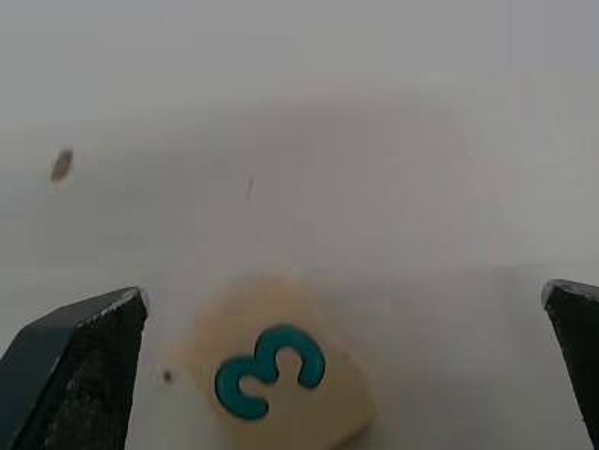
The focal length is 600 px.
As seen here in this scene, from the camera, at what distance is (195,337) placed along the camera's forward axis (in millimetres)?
117

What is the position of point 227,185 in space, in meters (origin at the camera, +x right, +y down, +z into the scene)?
(-0.017, -0.009, 0.140)

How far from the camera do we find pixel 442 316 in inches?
4.81

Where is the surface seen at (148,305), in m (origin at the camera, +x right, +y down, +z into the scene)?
(-0.030, 0.016, 0.121)

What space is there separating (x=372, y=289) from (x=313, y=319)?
1.5 cm

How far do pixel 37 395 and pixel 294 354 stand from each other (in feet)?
0.194

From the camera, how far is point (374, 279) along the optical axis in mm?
127

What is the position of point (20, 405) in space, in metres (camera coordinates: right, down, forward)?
(-0.029, 0.018, 0.061)

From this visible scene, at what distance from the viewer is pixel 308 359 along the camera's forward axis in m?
0.114

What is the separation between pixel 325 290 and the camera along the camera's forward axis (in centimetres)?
12.6

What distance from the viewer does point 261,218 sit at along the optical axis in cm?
13.5

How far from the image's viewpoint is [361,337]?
0.120 meters

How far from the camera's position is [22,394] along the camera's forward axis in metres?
0.062

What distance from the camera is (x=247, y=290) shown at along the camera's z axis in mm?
124
